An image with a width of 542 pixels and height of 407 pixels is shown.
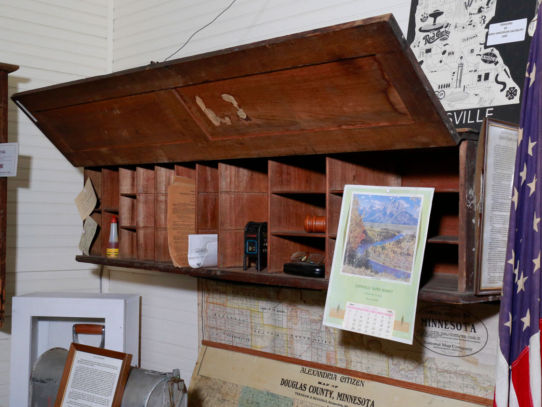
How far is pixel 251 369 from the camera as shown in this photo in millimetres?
3253

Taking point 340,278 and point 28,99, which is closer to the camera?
point 340,278

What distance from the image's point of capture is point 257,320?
3338mm

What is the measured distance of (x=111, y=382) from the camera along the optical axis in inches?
112

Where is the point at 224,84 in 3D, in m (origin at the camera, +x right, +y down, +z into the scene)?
(-0.21, -0.53, 2.44)

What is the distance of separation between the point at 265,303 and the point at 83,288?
174 cm

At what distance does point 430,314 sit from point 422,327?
80 millimetres

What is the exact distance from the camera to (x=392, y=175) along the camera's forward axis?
2.70 m

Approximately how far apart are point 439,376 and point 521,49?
4.97 ft

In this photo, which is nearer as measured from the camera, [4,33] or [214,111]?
[214,111]

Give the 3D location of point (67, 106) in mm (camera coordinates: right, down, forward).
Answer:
(-1217, -581, 3313)

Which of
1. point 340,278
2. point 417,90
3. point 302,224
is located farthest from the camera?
point 302,224

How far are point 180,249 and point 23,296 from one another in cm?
129

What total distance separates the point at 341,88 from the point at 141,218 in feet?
5.77

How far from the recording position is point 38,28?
4007mm

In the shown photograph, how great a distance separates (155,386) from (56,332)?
1.41 metres

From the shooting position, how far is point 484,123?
2.04 metres

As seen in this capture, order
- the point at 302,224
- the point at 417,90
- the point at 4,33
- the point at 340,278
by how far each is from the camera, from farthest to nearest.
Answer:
the point at 4,33
the point at 302,224
the point at 340,278
the point at 417,90

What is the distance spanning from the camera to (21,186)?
3.95 meters

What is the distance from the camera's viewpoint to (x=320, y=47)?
2006 millimetres

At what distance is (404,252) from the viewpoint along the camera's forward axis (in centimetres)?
217

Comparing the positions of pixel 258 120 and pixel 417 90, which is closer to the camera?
pixel 417 90

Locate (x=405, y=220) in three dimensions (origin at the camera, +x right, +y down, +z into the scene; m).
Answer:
(0.55, 0.07, 2.19)
